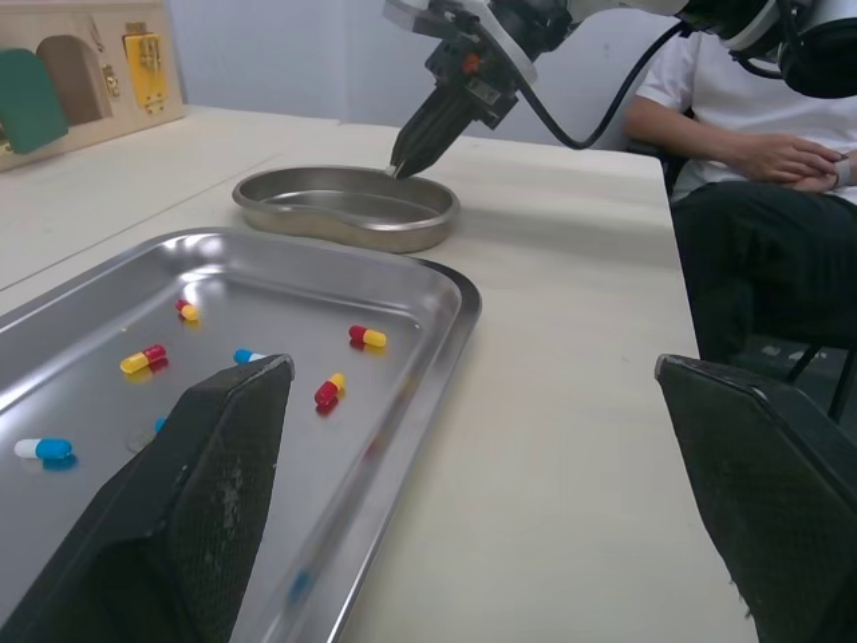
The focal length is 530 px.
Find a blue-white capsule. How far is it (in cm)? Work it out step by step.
Pixel: (31, 449)
Opposite edges: (14, 449), (71, 449)
Span in the image = 71 - 14 = 57 px
Actual span ~ 2.3 cm
Depth = focal length * actual span / span in the image = 530 * 2.3 / 57 = 21.4 cm
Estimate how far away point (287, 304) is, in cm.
30.8
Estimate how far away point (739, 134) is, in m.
0.983
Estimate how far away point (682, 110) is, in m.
1.070
